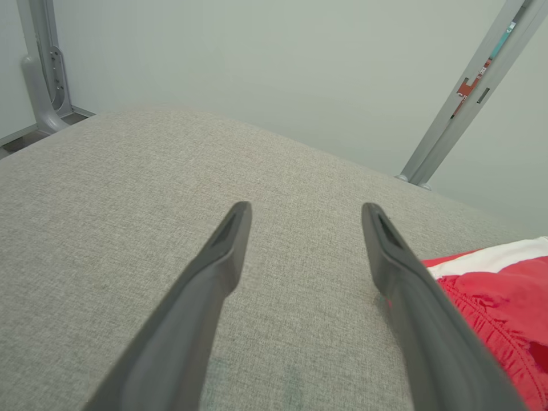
What distance is the spot at pixel (x=107, y=356) from the camera at?
A: 25.4 cm
B: 16.2 cm
-> B
What distance is the spot at pixel (x=436, y=234) from the camera at?
A: 133.0 cm
B: 278.3 cm
C: 30.3 cm
D: 63.5 cm
-> C
What distance is the spot at pixel (x=189, y=228) from the camera at?
A: 23.6 cm
B: 45.5 cm
-> A
What distance is the spot at pixel (x=313, y=68) from the camera at?
A: 61.3 cm
B: 34.4 cm
-> A
What distance is the spot at pixel (x=118, y=212) from the camera at?
A: 11.7 cm
B: 5.8 cm
C: 2.8 cm
D: 23.7 cm
-> D
What distance is the spot at pixel (x=299, y=158) from the camera at?
A: 36.6 cm
B: 68.1 cm
-> A
